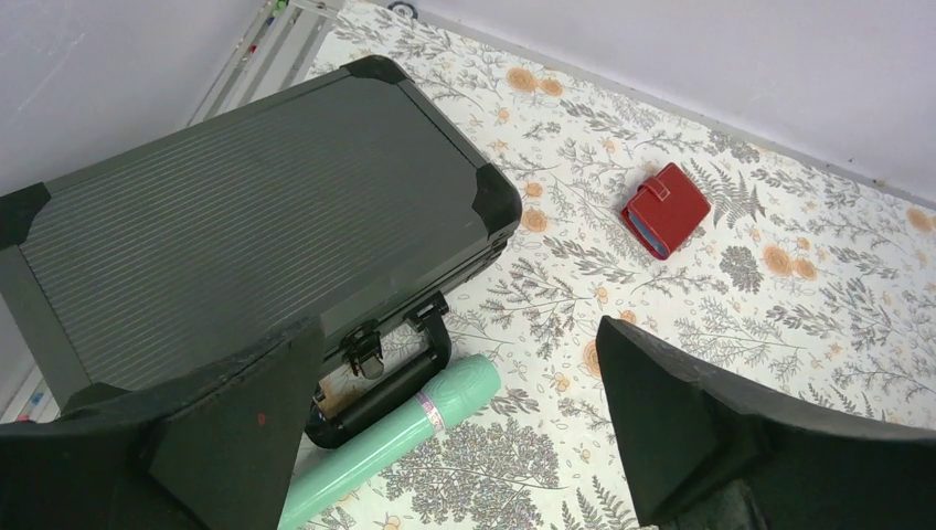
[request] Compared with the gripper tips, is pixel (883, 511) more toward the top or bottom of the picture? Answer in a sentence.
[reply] Pixel (883, 511) is closer to the bottom edge than the gripper tips.
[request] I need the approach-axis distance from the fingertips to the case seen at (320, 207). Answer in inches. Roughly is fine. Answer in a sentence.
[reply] The case seen at (320, 207) lies ahead of the gripper tips, along the gripper axis, by 7 in.
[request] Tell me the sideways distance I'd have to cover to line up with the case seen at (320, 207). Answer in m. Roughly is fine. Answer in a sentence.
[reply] Seen from the wrist camera, the case seen at (320, 207) is offset from the fingertips by 0.11 m to the left.
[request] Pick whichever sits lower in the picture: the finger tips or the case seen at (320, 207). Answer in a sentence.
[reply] The finger tips are lower in the picture.
